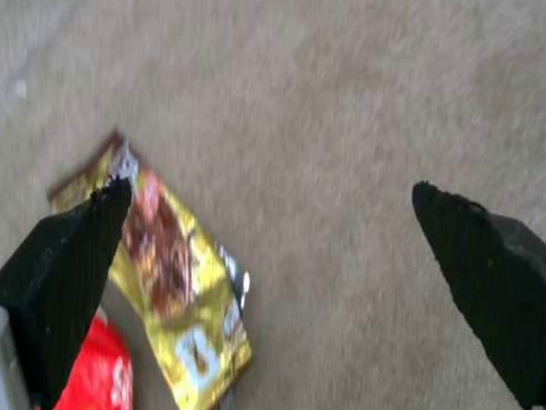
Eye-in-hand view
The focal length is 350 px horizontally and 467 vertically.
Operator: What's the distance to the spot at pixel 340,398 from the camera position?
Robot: Estimated at 23.8 cm.
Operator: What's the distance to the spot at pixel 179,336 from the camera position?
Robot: Estimated at 23.8 cm.
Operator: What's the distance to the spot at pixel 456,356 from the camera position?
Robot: Estimated at 24.1 cm.
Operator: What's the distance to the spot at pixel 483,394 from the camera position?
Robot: Estimated at 23.4 cm.
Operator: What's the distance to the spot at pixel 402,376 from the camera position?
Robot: Estimated at 23.9 cm.
